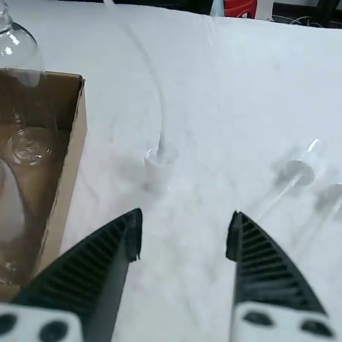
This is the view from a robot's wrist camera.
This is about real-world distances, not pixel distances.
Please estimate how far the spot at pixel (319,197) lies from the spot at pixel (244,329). 23.3 cm
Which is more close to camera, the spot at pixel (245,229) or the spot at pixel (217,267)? the spot at pixel (245,229)
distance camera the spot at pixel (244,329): 7.2 cm
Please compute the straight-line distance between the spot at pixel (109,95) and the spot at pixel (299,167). 19.4 cm
